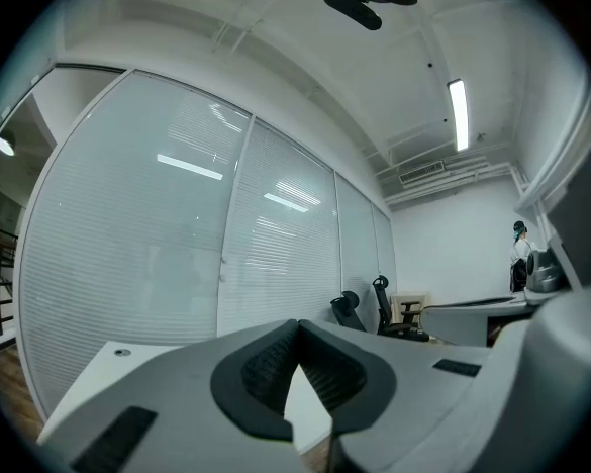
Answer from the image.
1. farther from camera: pixel (369,125) or pixel (255,105)? Return JSON.
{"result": "pixel (369,125)"}
2. farther from camera: pixel (295,219) or pixel (320,102)? Return JSON.
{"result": "pixel (320,102)"}
3. farther from camera: pixel (385,218) or pixel (363,206)? Return JSON.
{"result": "pixel (385,218)"}
4. Give the depth of pixel (281,133) relative to the camera. Answer in meters. Return JSON.
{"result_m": 1.22}
5. Give the 3D distance separating pixel (320,102) and pixel (255,105). Answer in meters. Return JSON.
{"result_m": 1.33}
